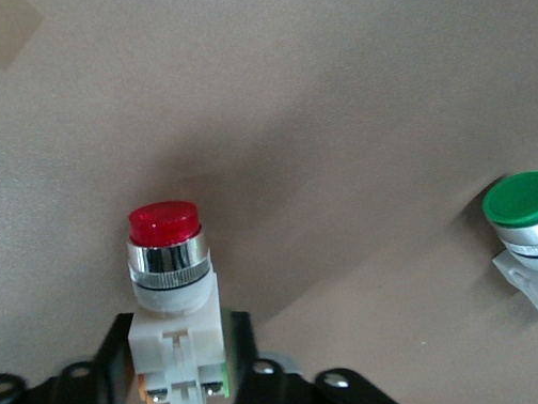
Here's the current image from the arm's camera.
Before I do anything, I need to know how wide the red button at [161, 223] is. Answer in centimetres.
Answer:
2.2 cm.
